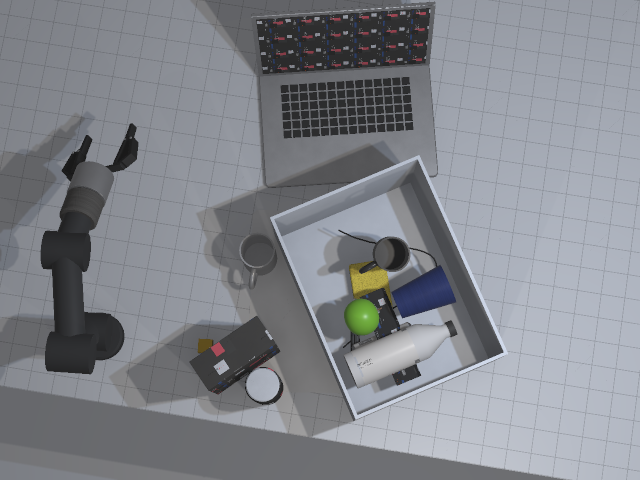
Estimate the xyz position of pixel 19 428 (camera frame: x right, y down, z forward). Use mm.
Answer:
(-748, 469, 3183)

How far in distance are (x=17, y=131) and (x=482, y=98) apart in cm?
95.1

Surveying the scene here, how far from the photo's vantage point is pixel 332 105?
2599 millimetres

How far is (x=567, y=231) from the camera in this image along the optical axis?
2.57 m

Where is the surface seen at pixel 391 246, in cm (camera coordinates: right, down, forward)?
(13.7, 1.2, 244.6)

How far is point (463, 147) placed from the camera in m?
2.60

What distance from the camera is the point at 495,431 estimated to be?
2.51 metres

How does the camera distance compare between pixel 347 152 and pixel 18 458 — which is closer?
pixel 347 152

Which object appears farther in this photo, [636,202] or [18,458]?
[18,458]

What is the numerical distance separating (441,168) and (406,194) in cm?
9.0

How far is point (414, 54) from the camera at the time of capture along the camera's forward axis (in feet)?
8.43

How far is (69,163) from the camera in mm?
2489

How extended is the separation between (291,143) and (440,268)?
1.395 ft

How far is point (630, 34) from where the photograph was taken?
263.1cm

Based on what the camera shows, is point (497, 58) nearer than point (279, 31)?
No

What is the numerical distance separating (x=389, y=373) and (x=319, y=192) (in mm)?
422

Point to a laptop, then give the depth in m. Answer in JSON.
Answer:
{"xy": [344, 92], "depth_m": 2.603}

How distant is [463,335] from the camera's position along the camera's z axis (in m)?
2.53
